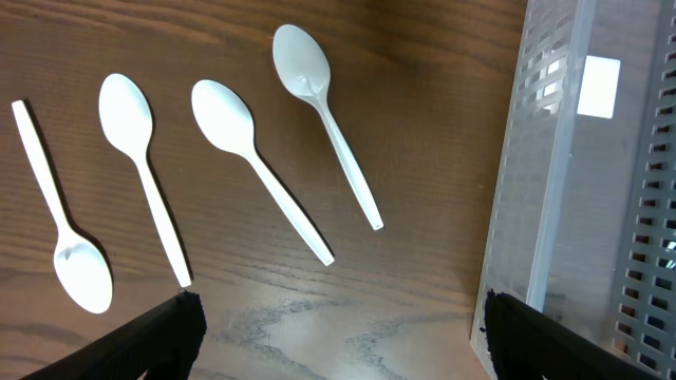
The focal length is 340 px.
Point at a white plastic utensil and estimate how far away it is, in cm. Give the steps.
Pixel: (301, 63)
Edges: (282, 26), (382, 226)
Apparent span = sqrt((382 - 282)^2 + (226 - 26)^2) = 224 px
Real span: about 16.8 cm
Distance from the camera = focal length * real span / apparent span = 340 * 16.8 / 224 = 25.5 cm
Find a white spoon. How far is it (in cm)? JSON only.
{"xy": [125, 115], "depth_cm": 25.5}
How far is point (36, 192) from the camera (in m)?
0.256
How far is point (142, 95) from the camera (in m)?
0.255
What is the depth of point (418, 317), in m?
0.264
